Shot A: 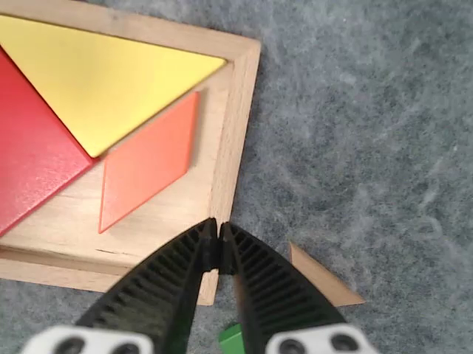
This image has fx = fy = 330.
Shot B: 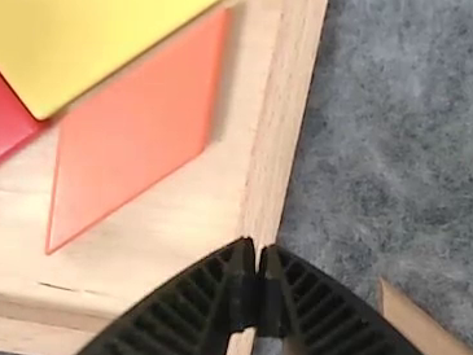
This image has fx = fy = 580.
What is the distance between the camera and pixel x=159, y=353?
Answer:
9.6 cm
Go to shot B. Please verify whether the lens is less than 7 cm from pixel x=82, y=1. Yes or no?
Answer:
No
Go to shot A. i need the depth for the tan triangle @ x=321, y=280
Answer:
16.4 cm
